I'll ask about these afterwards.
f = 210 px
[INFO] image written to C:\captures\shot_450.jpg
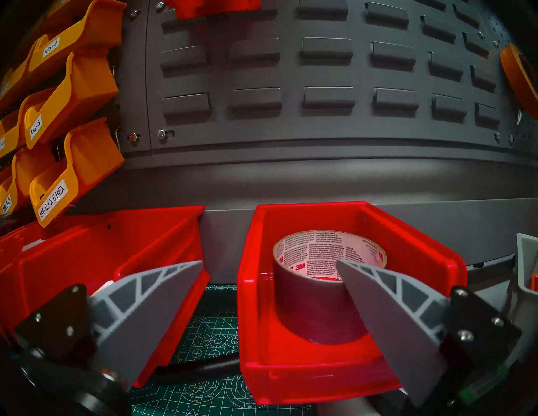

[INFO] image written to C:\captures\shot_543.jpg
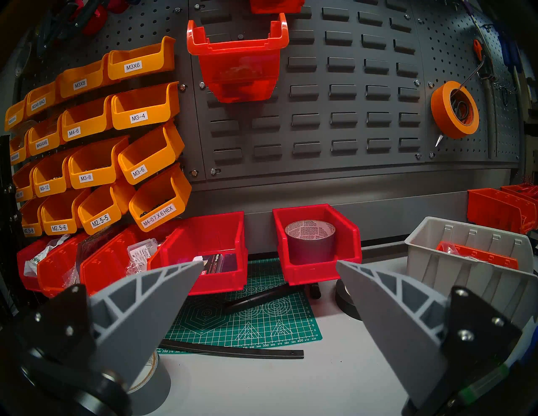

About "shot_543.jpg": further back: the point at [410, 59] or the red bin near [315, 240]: The point at [410, 59].
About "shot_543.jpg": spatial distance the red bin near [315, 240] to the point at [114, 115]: 13.7 inches.
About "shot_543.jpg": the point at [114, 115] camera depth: 10.3 inches.
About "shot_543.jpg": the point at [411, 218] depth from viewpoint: 15.7 inches.
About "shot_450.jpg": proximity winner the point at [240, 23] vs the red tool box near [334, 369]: The red tool box near [334, 369].
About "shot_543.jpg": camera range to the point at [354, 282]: 3.6 inches.
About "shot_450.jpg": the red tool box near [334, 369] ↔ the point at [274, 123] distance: 8.0 inches.
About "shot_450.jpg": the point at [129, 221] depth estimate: 7.7 inches.
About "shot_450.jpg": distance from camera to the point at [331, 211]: 7.3 inches.
